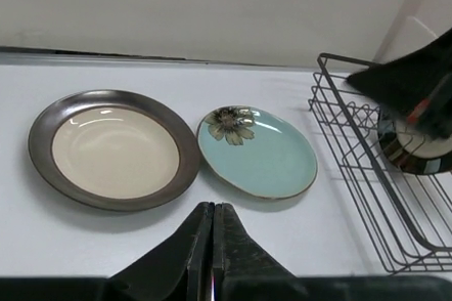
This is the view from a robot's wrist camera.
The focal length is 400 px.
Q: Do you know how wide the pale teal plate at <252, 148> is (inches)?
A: 7.7 in
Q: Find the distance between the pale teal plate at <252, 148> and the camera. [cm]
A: 64.5 cm
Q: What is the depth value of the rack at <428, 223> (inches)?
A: 26.4 in
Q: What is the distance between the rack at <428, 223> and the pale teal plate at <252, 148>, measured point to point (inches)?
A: 12.8 in
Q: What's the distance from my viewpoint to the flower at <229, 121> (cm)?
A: 66.5 cm
